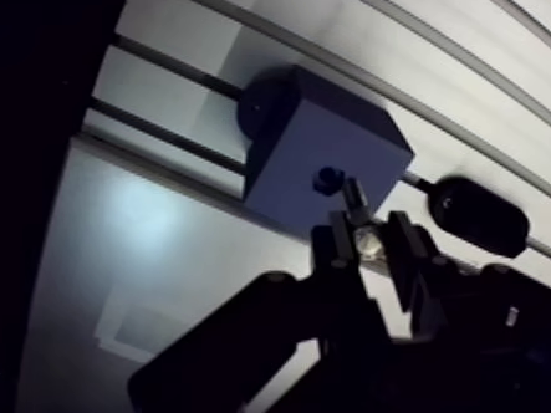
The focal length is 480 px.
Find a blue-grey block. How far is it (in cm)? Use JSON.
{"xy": [322, 129], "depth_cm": 25.9}
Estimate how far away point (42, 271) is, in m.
0.372
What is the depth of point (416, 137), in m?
0.339
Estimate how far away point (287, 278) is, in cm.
13.1
